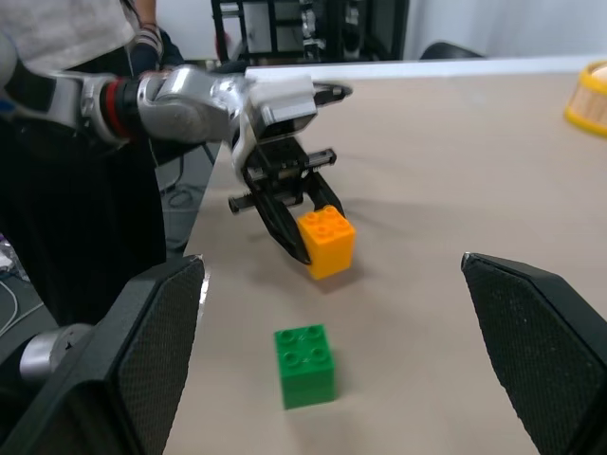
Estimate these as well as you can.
A grasp on the green cube requires a jaw opening of about one inch.
Based on the photo, the length of the green cube is estimated at two inches.
Looking through the camera, the green cube is about eight inches away.
